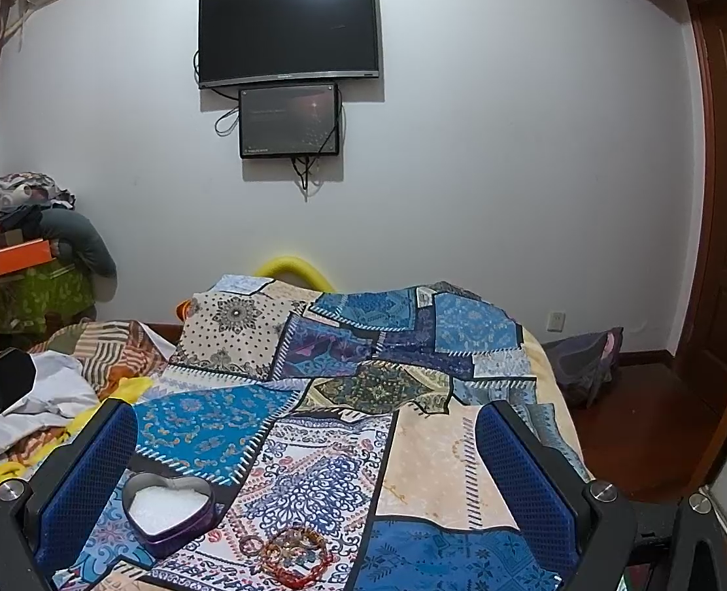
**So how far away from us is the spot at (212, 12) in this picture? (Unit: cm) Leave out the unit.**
128

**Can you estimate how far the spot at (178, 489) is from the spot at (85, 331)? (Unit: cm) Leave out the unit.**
103

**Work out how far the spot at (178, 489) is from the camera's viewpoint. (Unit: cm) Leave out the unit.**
37

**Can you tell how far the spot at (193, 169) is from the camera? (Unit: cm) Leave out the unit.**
156

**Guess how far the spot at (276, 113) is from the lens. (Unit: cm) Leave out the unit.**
143

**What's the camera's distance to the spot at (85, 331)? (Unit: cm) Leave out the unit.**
110

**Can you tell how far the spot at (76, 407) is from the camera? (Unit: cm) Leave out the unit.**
72

